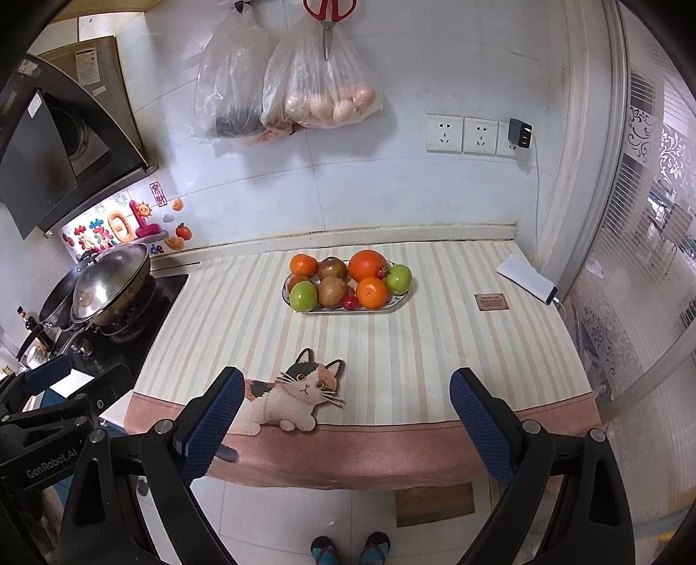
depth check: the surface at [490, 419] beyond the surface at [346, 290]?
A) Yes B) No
B

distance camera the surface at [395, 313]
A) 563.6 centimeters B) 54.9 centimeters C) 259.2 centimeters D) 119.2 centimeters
B

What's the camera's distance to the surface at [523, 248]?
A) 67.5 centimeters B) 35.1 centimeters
A

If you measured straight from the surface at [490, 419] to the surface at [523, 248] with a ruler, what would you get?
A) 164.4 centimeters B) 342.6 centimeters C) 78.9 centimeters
C

